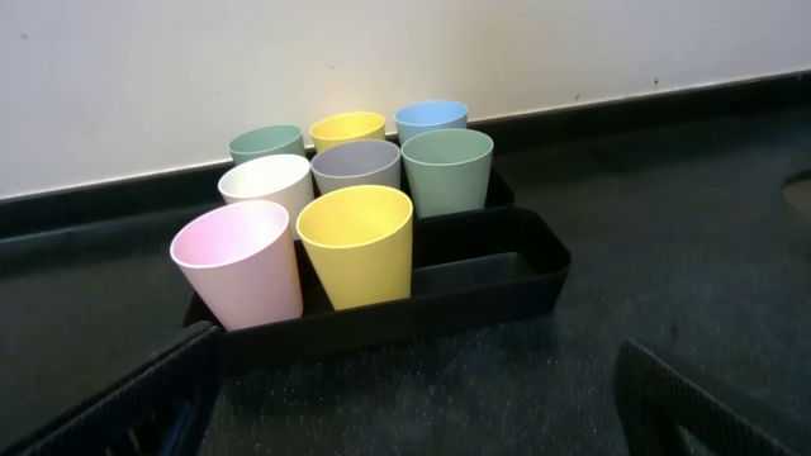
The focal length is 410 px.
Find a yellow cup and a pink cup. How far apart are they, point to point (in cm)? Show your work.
Yellow cup: at (352, 226), depth ≈ 29.4 cm
Pink cup: at (221, 271), depth ≈ 23.3 cm
Offset in the image plane ≈ 7.4 cm
Depth offset = 29.4 - 23.3 = 6.1 cm
Distance = sqrt(offset in the image plane^2 + depth offset^2) = sqrt(7.4^2 + 6.1^2) = 9.6 cm
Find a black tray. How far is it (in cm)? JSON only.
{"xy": [491, 255], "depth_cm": 35.0}
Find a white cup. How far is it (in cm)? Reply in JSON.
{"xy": [271, 177], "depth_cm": 34.6}
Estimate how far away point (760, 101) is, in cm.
52.3
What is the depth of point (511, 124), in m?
0.485
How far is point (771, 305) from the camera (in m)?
0.272
